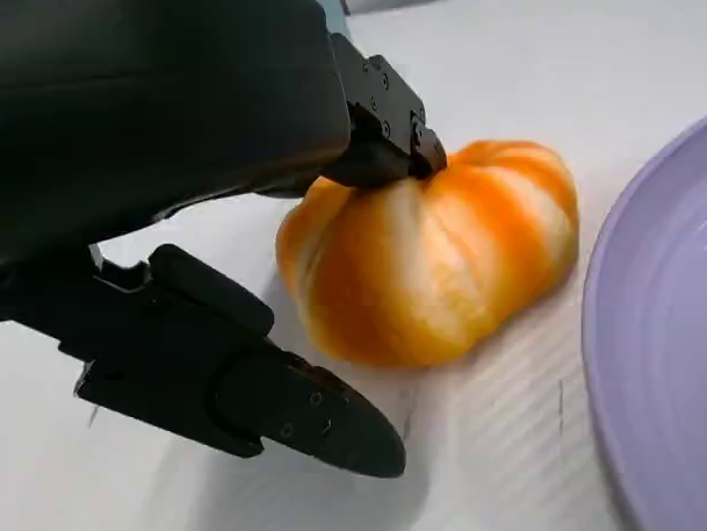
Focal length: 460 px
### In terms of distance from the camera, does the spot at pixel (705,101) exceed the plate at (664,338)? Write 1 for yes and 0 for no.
1

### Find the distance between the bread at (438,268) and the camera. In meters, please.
0.128 m.

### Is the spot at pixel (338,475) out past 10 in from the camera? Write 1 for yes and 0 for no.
0

